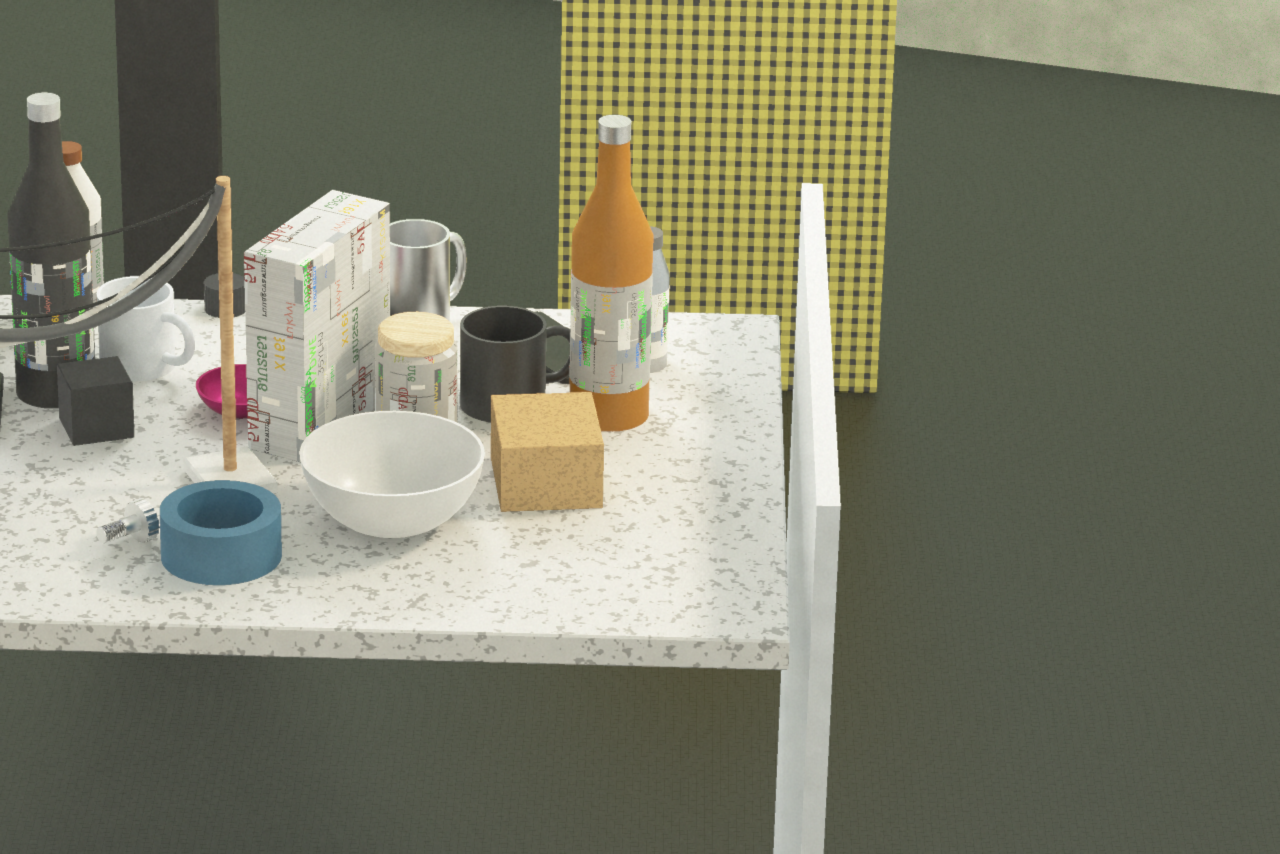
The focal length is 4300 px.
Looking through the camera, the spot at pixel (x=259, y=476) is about 3.92 meters away.
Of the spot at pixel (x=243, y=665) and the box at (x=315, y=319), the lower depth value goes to the box at (x=315, y=319).
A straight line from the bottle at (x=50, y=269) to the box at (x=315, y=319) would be 0.27 meters long.
